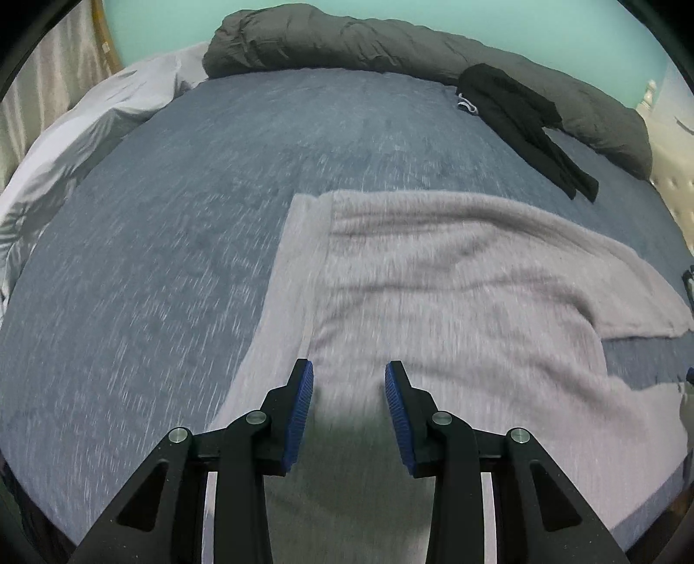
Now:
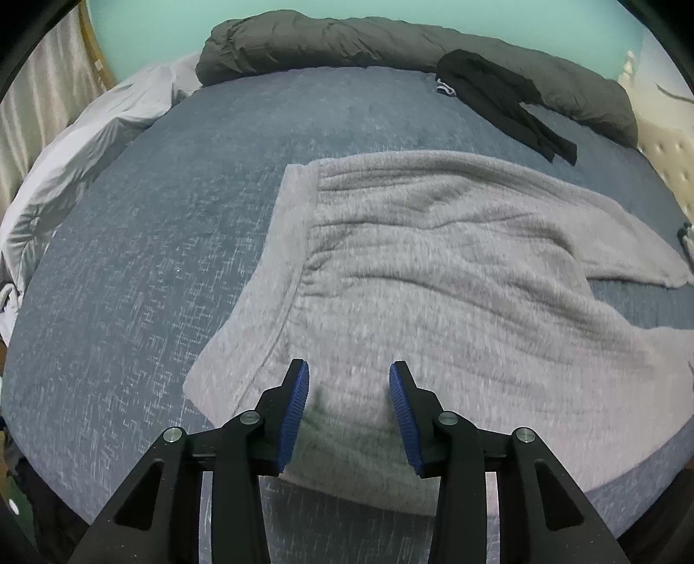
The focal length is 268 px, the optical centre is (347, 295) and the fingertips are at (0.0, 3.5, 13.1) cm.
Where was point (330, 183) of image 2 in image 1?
[345, 227]
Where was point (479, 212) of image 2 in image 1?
[507, 272]
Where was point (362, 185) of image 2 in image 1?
[381, 232]
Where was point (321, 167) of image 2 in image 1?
[334, 205]
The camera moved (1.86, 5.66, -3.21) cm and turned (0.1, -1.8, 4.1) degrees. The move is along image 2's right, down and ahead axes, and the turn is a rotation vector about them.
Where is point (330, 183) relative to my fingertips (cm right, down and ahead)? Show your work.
Match in image 1: (345, 227)
Lens distortion: too large to triangulate
Depth by eye ≈ 25.9 cm
Right of the camera ≈ -1.7 cm
Down from the camera ≈ -11.5 cm
Offset = (right, down, depth) - fingertips = (-1.7, -11.5, 25.9) - (0.0, 3.5, 13.1) = (-1.7, -15.0, 12.8) cm
Would the fingertips close on that exact spot? no
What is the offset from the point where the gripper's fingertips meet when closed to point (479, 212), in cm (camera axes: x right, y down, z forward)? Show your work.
Match in image 1: (507, 272)
Lens distortion: too large to triangulate
Depth by eye ≈ 25.3 cm
Right of the camera ≈ 14.2 cm
Down from the camera ≈ -8.9 cm
Offset = (right, down, depth) - fingertips = (14.2, -8.9, 25.3) - (0.0, 3.5, 13.1) = (14.2, -12.4, 12.2) cm
Would the fingertips close on that exact spot? no
